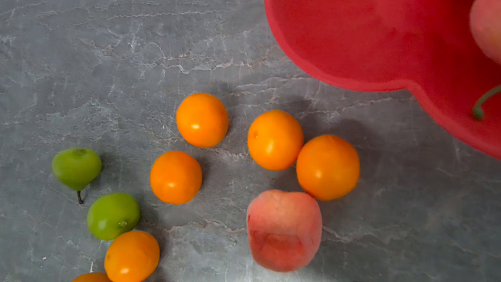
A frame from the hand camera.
Which way, left or right, is the wrong direction to pan the camera to centre the tangerine at x=327, y=168? -> left
If I want to set a napkin beside the tangerine at x=327, y=168 on the side away from the pears, which side of the tangerine at x=327, y=168 is that in the image, left or right? -> right
Does a rightward nudge carry the pears away from the centre or toward the centre of the image? -> toward the centre
If a depth cutoff kept only the closer of the pears and the loose peach, would the pears be cut out? -> yes
If two balls were rolled at equal speed straight from the camera, one to the loose peach and one to the pears, which object would be hit first, the pears or the loose peach? -> the loose peach
